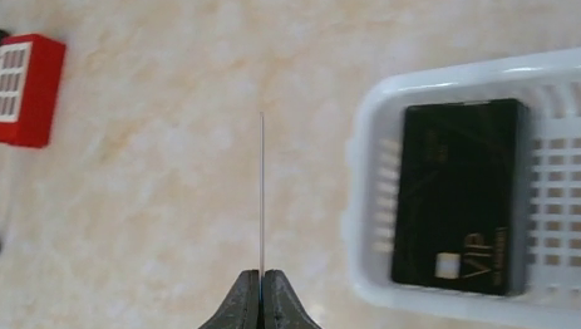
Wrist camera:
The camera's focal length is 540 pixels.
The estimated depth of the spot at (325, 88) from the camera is 0.330 m.
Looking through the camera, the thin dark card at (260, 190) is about 0.344 m away.
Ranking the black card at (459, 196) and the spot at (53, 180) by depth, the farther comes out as the spot at (53, 180).
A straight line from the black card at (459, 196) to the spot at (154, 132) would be 0.250 m long.
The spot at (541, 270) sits 0.239 m from the camera.
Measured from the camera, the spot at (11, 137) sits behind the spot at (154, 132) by 0.065 m.
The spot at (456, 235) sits 0.241 m from the camera.
